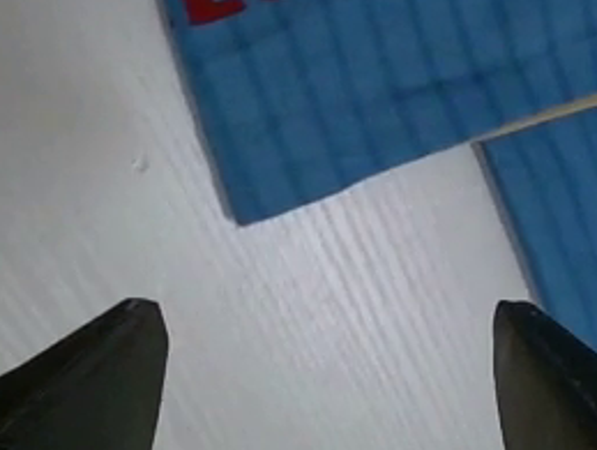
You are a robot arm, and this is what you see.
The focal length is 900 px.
The point at [268, 128] is at a depth of 8.6 inches.
The point at [307, 291] is more remote from the camera than the point at [10, 61] by 1.8 inches.
Taking depth into account, the point at [268, 128] and the point at [10, 61] are 2.4 inches apart.
The point at [1, 245] appears at a camera distance of 8.2 inches.
From the viewpoint of this photo, the point at [77, 86] is 8.0 inches away.
The depth of the point at [286, 188] is 8.9 inches.
The distance from the point at [77, 86] to the point at [307, 291] is 3.2 inches.
